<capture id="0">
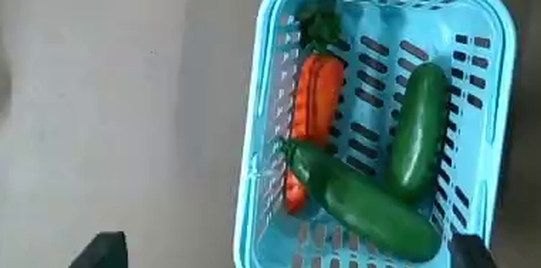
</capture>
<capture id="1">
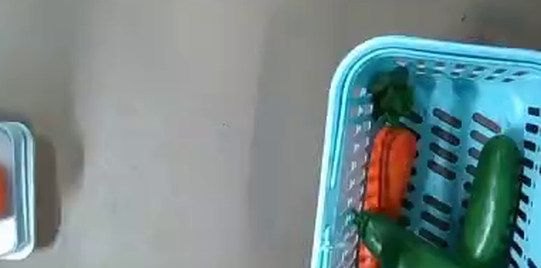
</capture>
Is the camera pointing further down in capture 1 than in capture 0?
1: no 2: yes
1
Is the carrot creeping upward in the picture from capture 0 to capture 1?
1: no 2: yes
1
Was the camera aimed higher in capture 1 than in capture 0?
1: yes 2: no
1
